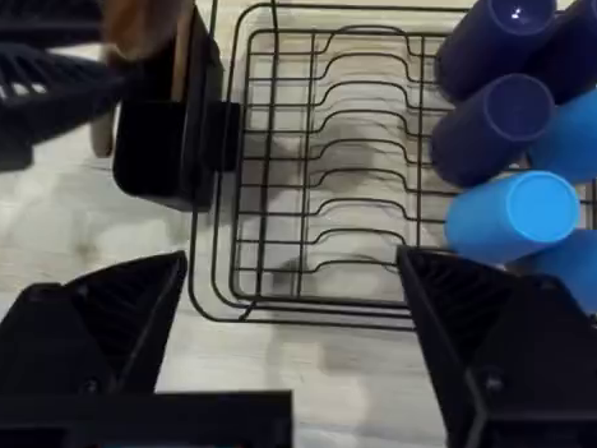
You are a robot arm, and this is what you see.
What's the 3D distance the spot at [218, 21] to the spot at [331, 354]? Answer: around 36.2 centimeters
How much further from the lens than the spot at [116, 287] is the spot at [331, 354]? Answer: around 29.0 centimeters
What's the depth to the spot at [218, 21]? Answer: around 49.3 centimeters
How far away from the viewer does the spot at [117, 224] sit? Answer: around 46.7 centimeters
